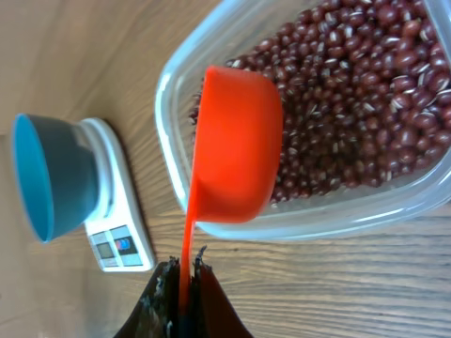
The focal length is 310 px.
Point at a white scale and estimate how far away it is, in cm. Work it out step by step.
Pixel: (116, 234)
Endpoints: (84, 120), (127, 270)
Span in pixels = sqrt((127 - 84)^2 + (270 - 120)^2) = 156 px
True span ≈ 20.9 cm
Depth = focal length * true span / span in pixels = 310 * 20.9 / 156 = 41.5 cm
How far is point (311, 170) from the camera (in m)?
0.162
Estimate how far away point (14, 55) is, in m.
0.611
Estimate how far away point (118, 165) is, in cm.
37.9
